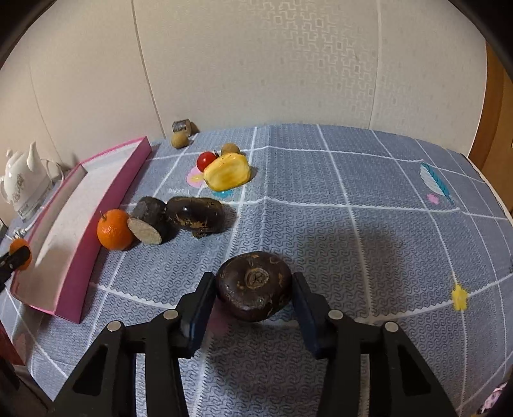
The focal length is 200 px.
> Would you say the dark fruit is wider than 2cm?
yes
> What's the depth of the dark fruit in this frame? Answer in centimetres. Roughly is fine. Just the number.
11
